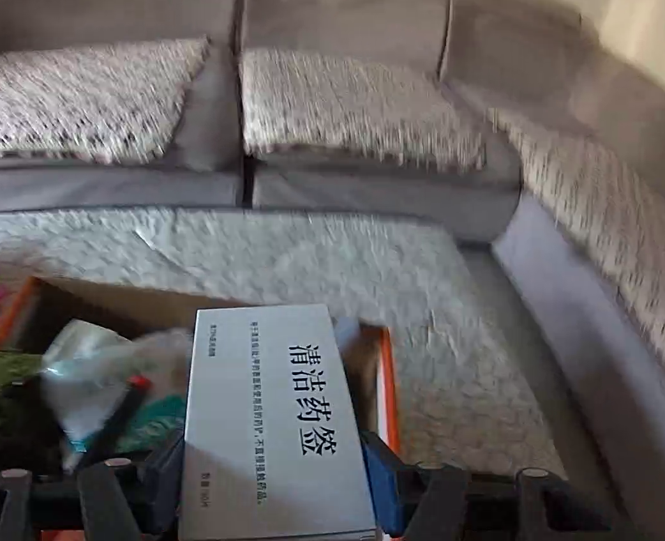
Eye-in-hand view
### In the actual world, the spot at pixel [188, 119] is how far from the spot at pixel [522, 290]?
(1) 0.90m
(2) 0.20m
(3) 0.43m
1

### Report the point-to-point distance between the spot at pixel [551, 122] and the spot at pixel [547, 8].
(1) 1.03m
(2) 0.53m
(3) 0.27m
2

### What's the camera's distance to the spot at pixel [607, 46]?
(1) 1.64m
(2) 0.93m
1

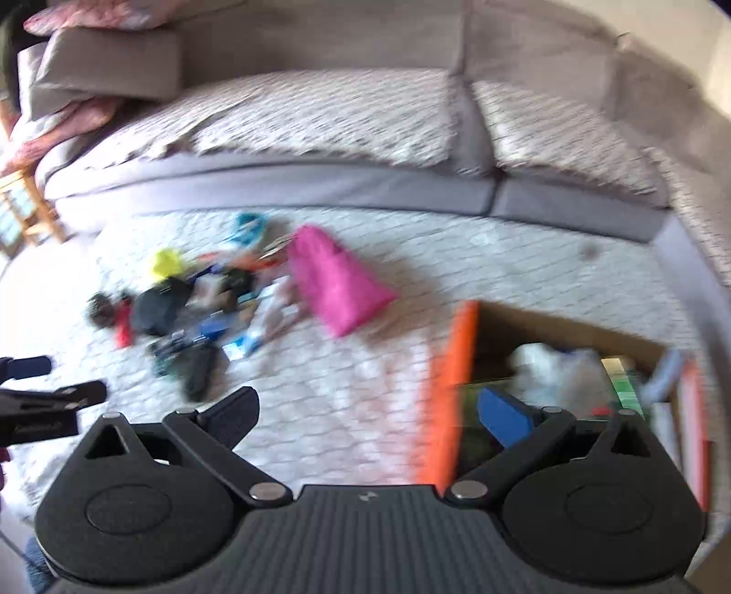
### In the actual world, the spot at pixel [416, 286] is how far from the spot at pixel [587, 324]?
(1) 0.21m
(2) 0.14m
(3) 0.30m
1

### Report the point-to-point distance between the spot at pixel [286, 86] and the spot at pixel [420, 270].
(1) 1.60m
(2) 0.94m
(3) 0.55m
2

### What's the camera's distance to the spot at pixel [420, 270]?
(1) 0.21m
(2) 0.43m
2

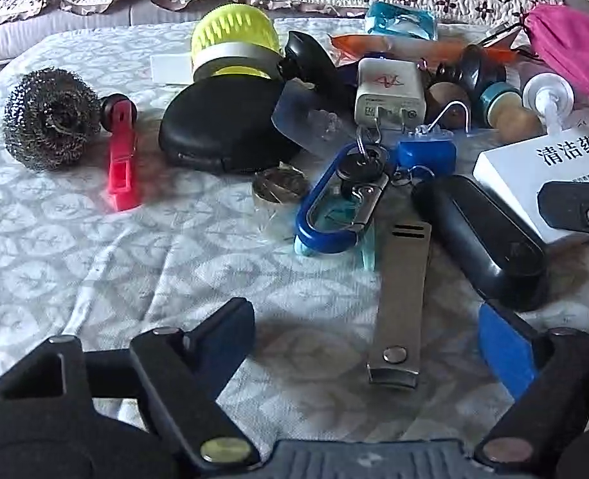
### In the actual world, the spot at pixel [47, 478] is how far from the spot at pixel [140, 105]?
(1) 0.15m
(2) 0.09m
(3) 0.06m
(4) 0.24m
4

### Report the point-to-point distance between the spot at pixel [305, 182] and the spot at pixel [14, 349].
(1) 0.06m
(2) 0.12m
(3) 0.24m
(4) 0.47m
2

### What's the camera's distance to the spot at pixel [91, 452]?
(1) 0.06m
(2) 0.03m
(3) 0.12m
1

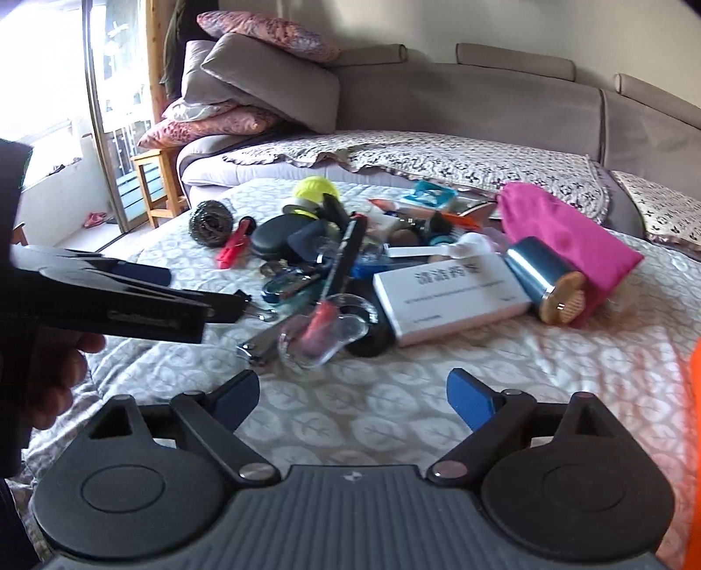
### In the actual world, the spot at pixel [99, 233] is how far from the spot at pixel [509, 222]?
(1) 1.04m
(2) 2.29m
2

### Report the point-to-point distance between the spot at pixel [202, 462] and the spot at pixel [295, 119].
(1) 5.12m
(2) 2.64m
(3) 1.36m
3

### What's the camera's distance to the spot at pixel [202, 462]?
(1) 0.06m
(2) 0.04m
(3) 0.08m
(4) 0.03m
1

